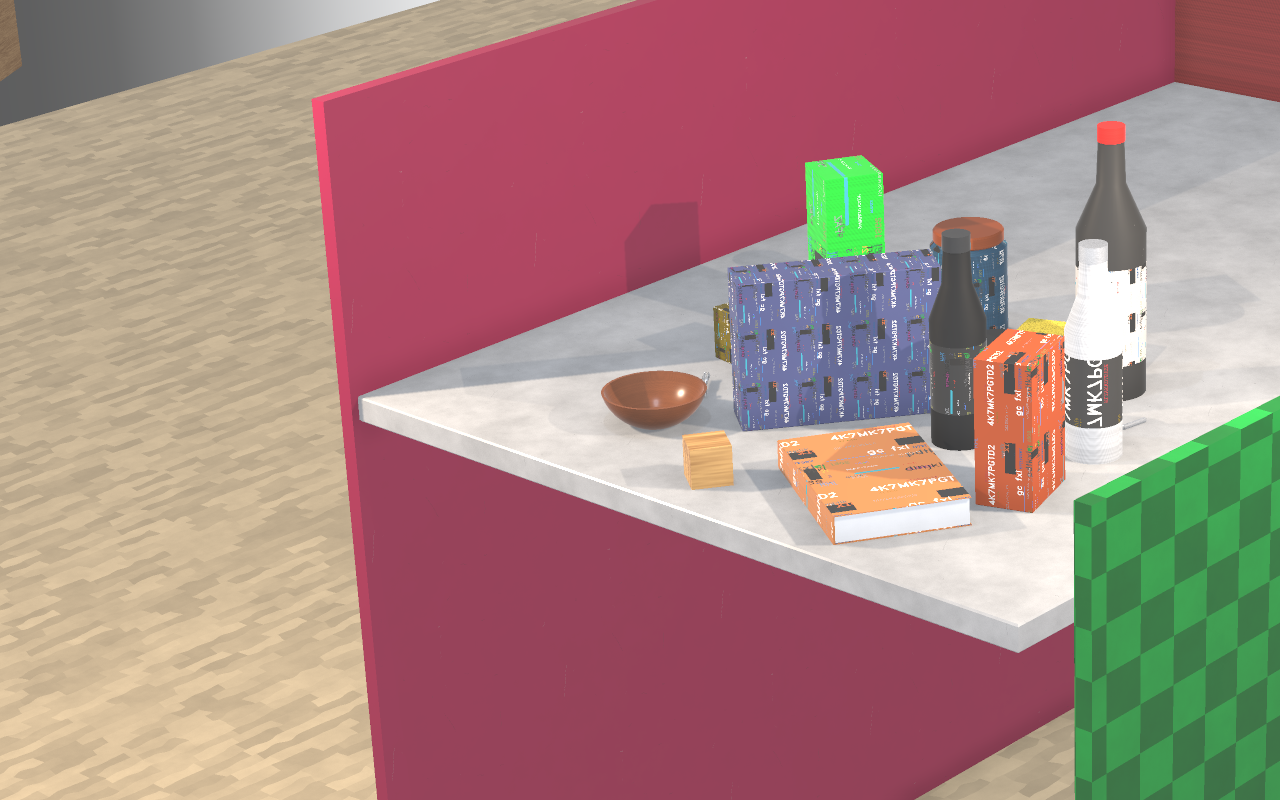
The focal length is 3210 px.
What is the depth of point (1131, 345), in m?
3.464
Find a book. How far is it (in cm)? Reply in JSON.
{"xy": [873, 483], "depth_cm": 323.3}
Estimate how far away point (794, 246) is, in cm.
402.2
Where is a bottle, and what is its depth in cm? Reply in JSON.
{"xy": [955, 345], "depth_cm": 333.7}
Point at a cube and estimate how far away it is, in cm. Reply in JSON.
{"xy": [708, 460], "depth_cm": 331.1}
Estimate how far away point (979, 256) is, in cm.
361.4
